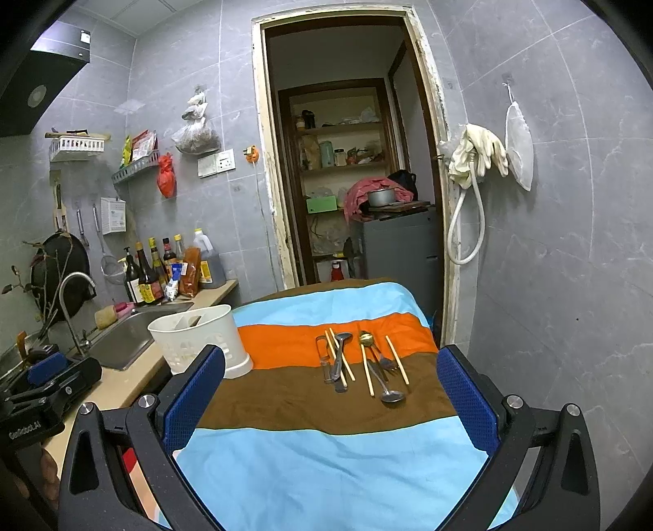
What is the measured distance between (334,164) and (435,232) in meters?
1.176

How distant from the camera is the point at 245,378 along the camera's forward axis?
42.5cm

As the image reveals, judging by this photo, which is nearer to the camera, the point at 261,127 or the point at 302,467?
the point at 302,467

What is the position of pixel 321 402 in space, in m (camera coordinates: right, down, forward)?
(-0.011, 0.193, 0.347)

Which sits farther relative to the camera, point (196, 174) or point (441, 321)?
point (441, 321)

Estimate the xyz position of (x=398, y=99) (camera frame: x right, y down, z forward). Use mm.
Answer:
(579, -1438, 1639)

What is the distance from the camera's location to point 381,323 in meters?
0.553

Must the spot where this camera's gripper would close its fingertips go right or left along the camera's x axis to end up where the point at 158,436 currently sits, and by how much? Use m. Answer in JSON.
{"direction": "left", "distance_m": 0.050}

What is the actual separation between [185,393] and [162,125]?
1266 mm

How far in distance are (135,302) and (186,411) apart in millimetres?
1116

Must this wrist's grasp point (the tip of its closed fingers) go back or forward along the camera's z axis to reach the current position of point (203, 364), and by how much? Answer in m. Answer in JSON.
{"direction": "back", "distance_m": 0.041}

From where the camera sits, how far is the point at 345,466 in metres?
0.229

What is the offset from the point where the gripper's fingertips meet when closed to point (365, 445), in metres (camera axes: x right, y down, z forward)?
(0.045, 0.174, 0.128)

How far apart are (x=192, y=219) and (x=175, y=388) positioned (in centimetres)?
107.7

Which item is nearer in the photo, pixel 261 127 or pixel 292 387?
pixel 292 387

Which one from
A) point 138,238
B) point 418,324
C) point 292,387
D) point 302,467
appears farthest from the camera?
point 138,238

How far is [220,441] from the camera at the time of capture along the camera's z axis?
0.900ft

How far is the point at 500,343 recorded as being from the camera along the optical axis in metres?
0.812

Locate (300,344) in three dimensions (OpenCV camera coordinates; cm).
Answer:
(-5.9, 14.6, 51.5)

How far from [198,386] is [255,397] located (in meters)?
0.341

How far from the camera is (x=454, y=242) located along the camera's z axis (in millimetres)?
962

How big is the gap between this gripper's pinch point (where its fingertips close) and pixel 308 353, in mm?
373

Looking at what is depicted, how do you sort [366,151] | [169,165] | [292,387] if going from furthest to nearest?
[366,151]
[169,165]
[292,387]

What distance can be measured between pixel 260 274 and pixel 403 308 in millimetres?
649

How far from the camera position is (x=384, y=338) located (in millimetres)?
499

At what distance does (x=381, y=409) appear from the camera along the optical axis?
313mm

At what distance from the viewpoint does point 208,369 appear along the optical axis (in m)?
0.090
